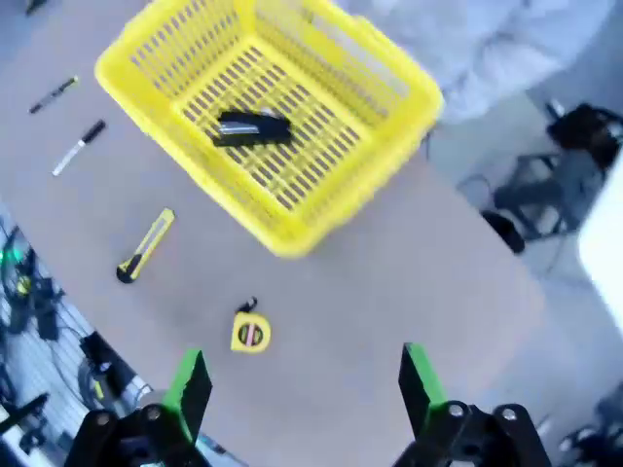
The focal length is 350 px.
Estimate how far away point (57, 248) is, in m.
0.62
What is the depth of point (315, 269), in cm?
54.9
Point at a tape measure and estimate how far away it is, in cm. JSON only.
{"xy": [250, 332], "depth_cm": 55.7}
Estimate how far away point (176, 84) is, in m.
0.53
